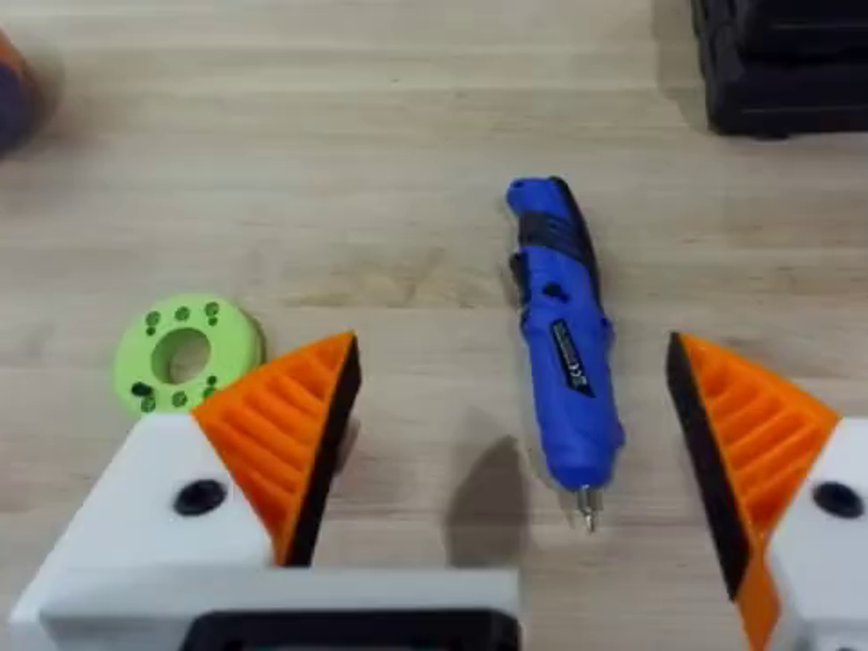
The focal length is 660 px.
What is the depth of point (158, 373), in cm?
41.7
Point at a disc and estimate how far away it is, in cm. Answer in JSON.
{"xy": [183, 349], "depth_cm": 43.6}
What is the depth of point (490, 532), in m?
0.392
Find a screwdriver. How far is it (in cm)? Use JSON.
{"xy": [561, 344], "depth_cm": 38.7}
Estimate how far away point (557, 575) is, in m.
0.382
